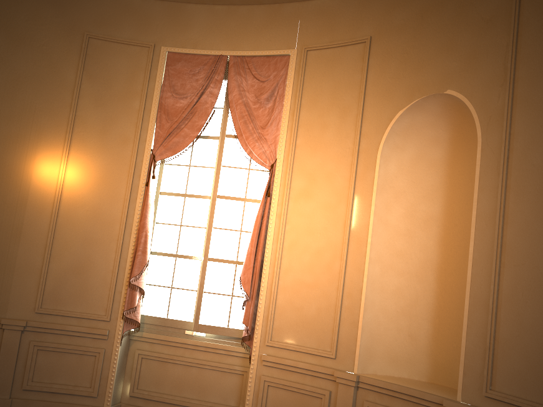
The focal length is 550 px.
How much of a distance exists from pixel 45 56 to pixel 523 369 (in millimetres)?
5025

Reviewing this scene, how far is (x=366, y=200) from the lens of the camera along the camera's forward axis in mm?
4631

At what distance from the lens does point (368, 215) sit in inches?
180

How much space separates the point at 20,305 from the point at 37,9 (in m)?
2.91

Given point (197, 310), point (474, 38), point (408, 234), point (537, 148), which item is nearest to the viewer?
point (537, 148)

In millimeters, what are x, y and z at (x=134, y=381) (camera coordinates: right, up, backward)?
(-1351, -1757, -5419)

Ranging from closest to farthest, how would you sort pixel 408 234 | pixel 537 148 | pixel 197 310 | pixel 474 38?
pixel 537 148 < pixel 474 38 < pixel 408 234 < pixel 197 310

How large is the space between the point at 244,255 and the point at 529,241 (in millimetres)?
2714

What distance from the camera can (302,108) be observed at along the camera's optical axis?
205 inches

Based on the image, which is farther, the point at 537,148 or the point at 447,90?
the point at 447,90

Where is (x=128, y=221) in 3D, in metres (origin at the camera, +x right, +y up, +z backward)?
(-1.41, -0.18, -5.45)

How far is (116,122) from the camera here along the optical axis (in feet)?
18.3

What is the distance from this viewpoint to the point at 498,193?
12.0 ft

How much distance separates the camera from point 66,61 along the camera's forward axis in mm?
5596

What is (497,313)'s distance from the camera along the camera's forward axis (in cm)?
352

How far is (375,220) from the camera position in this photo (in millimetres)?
4565

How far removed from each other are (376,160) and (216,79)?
1.92 metres

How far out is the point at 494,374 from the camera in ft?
11.3

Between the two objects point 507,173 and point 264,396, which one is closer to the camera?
point 507,173

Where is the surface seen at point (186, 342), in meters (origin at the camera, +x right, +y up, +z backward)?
(-0.82, -1.35, -5.34)

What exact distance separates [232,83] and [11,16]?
7.34 feet

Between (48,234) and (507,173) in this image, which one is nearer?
(507,173)

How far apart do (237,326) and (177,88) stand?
2.44 metres
